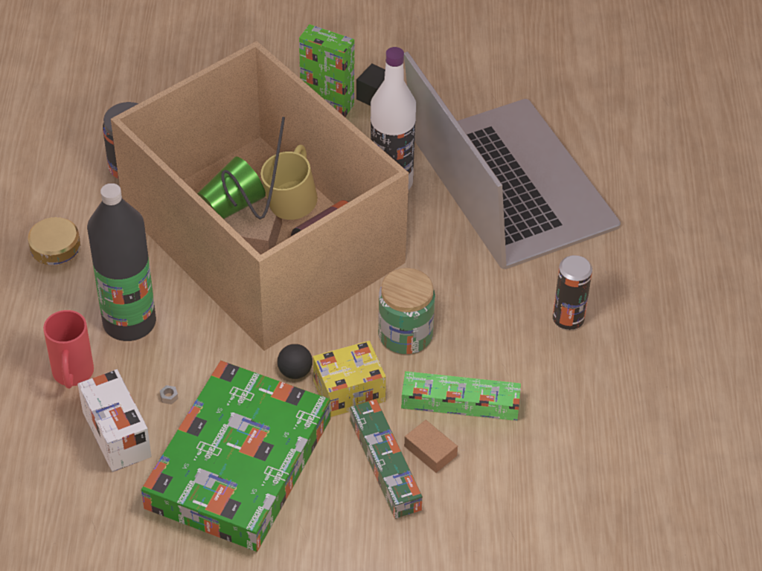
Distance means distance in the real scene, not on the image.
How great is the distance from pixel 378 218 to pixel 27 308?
601mm

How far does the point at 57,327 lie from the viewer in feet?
9.476

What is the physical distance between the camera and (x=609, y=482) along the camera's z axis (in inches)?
110.48

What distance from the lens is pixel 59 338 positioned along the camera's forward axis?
114.53 inches

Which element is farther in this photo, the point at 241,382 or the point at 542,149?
the point at 542,149

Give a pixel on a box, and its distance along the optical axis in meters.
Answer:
(349,377), 2.846 meters

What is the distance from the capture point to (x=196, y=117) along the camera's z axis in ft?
10.233

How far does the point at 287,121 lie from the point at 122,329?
48.2cm

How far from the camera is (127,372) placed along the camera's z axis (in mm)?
2929

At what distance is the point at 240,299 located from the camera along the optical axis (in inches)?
115.44

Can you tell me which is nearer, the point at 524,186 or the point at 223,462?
the point at 223,462

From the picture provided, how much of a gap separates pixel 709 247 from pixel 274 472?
0.885 m

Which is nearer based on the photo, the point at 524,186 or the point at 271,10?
the point at 524,186

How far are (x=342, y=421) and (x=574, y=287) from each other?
427 millimetres

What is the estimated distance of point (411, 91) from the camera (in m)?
3.155

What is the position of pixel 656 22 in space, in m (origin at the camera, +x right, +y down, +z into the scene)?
(0.526, -0.502, 3.490)

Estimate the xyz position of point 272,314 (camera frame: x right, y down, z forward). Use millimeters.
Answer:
(-172, 46, 2910)

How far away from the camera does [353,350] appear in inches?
113.39
